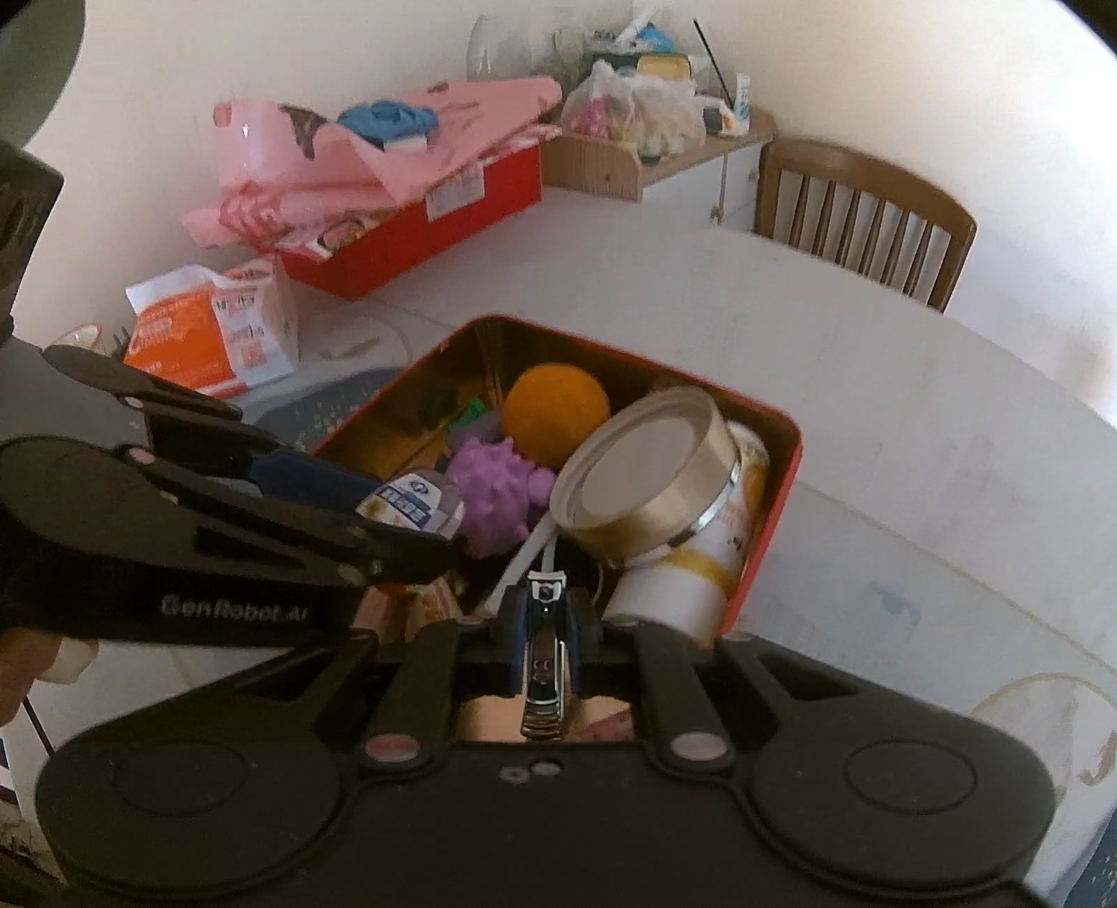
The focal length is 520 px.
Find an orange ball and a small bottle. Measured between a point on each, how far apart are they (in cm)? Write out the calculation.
Orange ball: pixel (557, 413), depth ~ 23.3 cm
Small bottle: pixel (412, 503), depth ~ 18.2 cm
Gap in the image plane ~ 6.5 cm
Depth gap = 23.3 - 18.2 = 5.1 cm
Straight-line distance = sqrt(gap in the image plane**2 + depth gap**2) = sqrt(6.5**2 + 5.1**2) = 8.3 cm
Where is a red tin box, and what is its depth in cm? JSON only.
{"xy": [782, 489], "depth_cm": 18.5}
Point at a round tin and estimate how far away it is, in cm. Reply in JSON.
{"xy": [657, 482], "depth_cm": 17.6}
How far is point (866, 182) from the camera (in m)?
0.733
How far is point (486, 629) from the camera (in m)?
0.099
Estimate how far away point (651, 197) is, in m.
0.571
